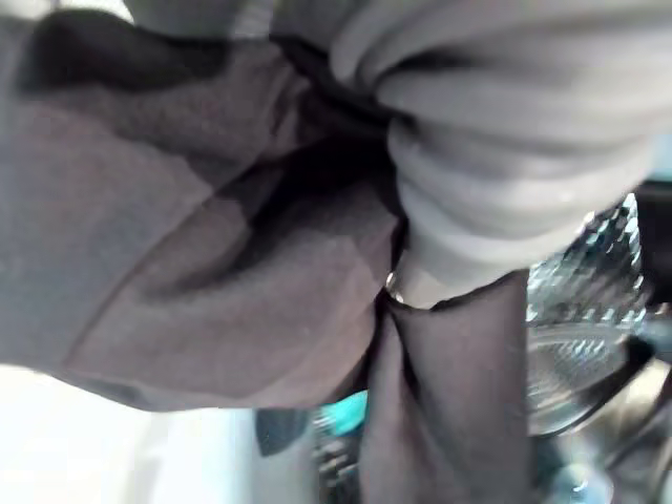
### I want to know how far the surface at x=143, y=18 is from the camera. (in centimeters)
It's 6.4 cm away.

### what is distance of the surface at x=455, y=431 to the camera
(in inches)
4.1 in or so.

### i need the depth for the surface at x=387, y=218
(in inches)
Approximately 2.8 in.

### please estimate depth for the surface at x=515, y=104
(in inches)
That's 1.9 in.

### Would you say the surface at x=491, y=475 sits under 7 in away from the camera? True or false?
True.

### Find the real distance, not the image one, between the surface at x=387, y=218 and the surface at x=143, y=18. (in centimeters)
Approximately 6.3 cm.

